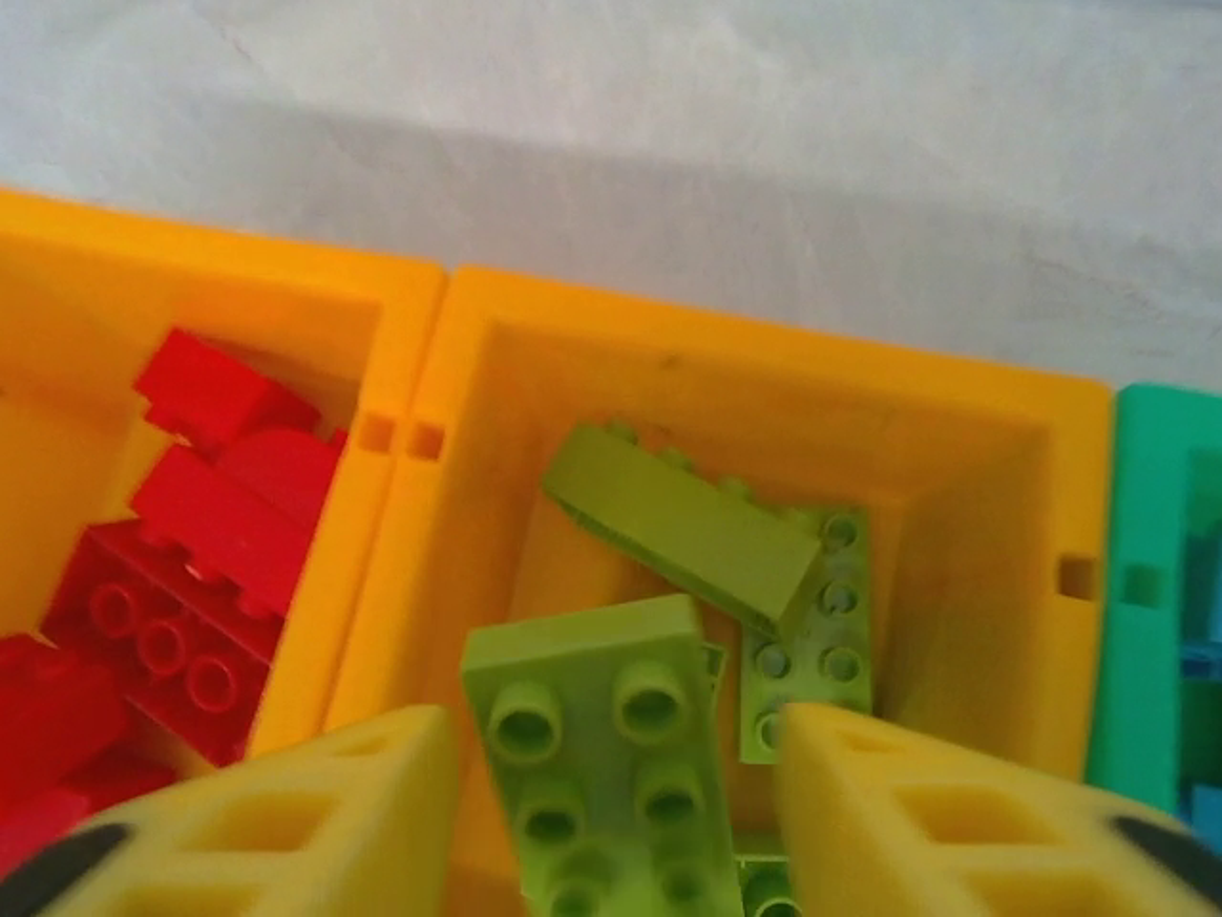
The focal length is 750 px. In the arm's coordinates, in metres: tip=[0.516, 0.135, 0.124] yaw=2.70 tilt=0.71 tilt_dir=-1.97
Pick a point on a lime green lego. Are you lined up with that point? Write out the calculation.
Lime green lego: at (587, 702)
Going straight down, the gripper lands at: (614, 742)
Error right in the image: about -0.003 m
Error up in the image: about 0.005 m
Image right, in the arm's axes = (cos(yaw), sin(yaw)) = (cos(2.70), sin(2.70)) = (-0.904, 0.427)
Image up, in the arm's axes = (-sin(yaw), cos(yaw)) = (-0.427, -0.904)
Move = error right * image right + error up * image up = -0.003 * (-0.904, 0.427) + 0.005 * (-0.427, -0.904) = (0.001, -0.006) m
New position = tip + move = (0.516, 0.135) + (0.001, -0.006) = (0.517, 0.129) m
Length of the move = sqrt(0.001^2 + (-0.006)^2) = 0.006 m
Lined up (within 0.02 m)? 0.006 < 0.02, so yes
